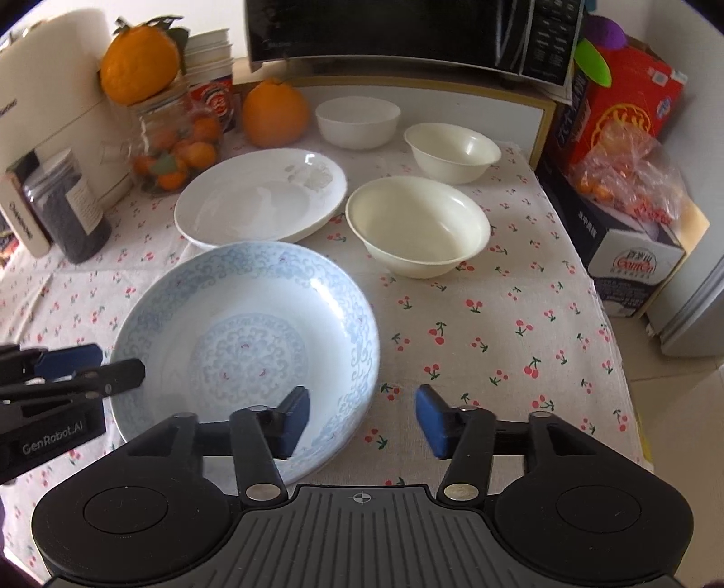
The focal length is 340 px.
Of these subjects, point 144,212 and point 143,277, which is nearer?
point 143,277

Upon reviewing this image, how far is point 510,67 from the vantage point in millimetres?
327

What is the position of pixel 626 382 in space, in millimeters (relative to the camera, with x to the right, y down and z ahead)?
(211, 56, 206)

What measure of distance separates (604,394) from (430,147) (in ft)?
1.078

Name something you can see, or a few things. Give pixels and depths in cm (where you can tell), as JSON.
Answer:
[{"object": "orange fruit", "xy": [273, 118], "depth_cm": 35.7}, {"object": "white bowl", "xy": [357, 121]}, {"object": "white plate", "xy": [260, 199], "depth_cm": 32.6}, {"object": "black microwave", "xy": [407, 32], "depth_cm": 31.1}, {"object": "blue patterned plate", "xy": [244, 343], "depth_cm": 21.6}, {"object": "cream bowl", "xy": [418, 225], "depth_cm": 29.6}]

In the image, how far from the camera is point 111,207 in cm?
33.4

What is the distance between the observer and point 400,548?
0.043m

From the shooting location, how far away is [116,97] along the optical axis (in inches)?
9.04

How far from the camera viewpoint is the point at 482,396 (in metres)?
0.206

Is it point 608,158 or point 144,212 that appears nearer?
point 144,212

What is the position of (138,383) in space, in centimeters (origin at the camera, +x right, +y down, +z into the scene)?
(-12.9, 4.1, 15.9)

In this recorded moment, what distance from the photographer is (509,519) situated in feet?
0.152

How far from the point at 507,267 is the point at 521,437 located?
0.742 ft

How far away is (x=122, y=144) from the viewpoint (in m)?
0.276

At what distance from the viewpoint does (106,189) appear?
0.309 meters

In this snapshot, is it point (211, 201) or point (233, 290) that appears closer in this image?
point (233, 290)

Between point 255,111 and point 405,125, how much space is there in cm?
22.3

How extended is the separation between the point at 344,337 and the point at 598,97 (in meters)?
0.622
